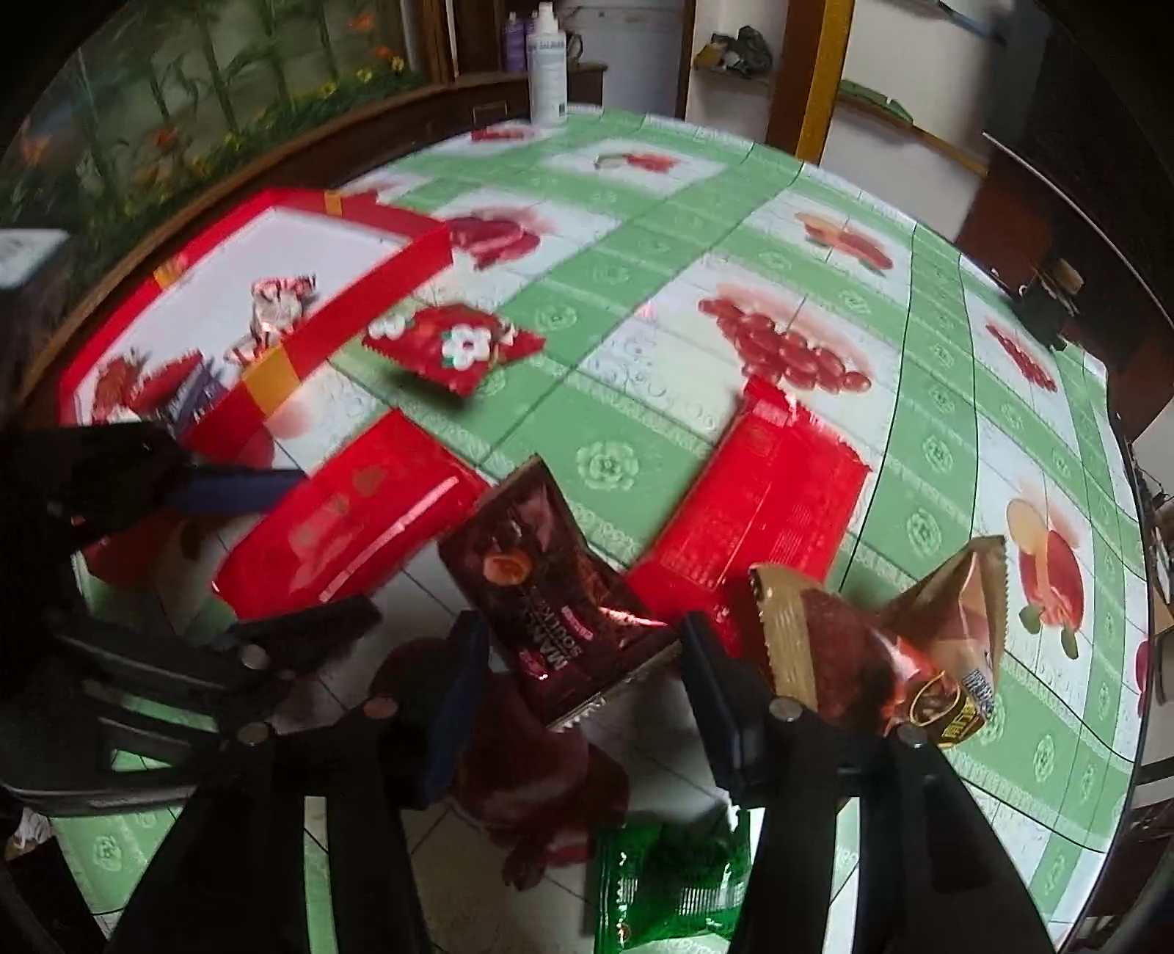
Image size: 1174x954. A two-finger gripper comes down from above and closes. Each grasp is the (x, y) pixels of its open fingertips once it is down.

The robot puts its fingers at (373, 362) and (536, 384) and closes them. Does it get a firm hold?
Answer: Yes

